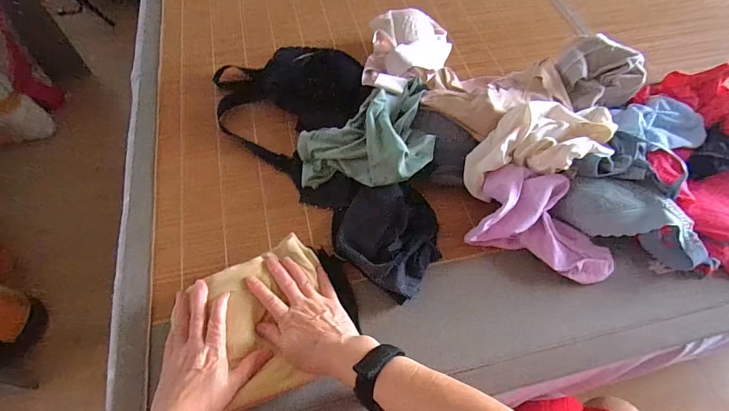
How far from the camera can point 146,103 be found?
67.6 cm

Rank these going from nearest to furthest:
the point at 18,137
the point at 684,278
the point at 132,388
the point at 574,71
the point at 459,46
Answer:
1. the point at 132,388
2. the point at 684,278
3. the point at 574,71
4. the point at 459,46
5. the point at 18,137

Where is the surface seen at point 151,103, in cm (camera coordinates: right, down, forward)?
(-37.7, -18.1, 67.9)

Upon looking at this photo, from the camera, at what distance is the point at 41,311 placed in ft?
3.327

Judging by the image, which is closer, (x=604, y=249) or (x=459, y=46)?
(x=604, y=249)

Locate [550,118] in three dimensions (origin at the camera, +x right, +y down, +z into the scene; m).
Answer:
(0.283, -0.133, 0.582)

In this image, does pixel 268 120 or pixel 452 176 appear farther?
pixel 268 120

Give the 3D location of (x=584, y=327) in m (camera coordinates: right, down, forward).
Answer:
(0.289, 0.159, 0.502)

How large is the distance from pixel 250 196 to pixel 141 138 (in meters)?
0.226

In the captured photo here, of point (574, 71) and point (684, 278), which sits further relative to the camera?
point (574, 71)

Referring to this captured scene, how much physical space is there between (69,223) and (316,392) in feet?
4.321

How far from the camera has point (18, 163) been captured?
1.291 metres

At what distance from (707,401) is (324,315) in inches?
43.36

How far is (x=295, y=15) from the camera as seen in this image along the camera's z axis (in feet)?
2.715

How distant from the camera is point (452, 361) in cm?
46.7

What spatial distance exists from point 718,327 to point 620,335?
138 mm

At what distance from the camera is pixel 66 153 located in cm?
143.4

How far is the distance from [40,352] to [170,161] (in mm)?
817

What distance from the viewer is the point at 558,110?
583 millimetres

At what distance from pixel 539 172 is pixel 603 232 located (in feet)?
0.385

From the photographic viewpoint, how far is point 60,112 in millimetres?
1449

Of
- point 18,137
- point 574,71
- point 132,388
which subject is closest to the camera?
point 132,388

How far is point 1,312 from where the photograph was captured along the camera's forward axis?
93.2cm
